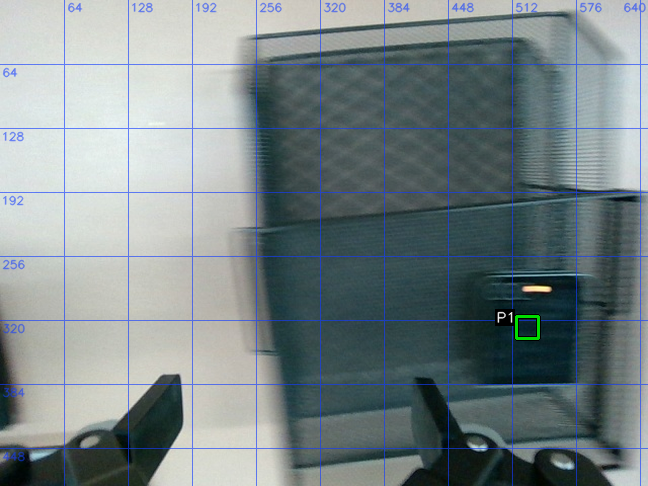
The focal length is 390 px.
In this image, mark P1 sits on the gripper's right.
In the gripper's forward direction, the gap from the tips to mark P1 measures 3.9 in.
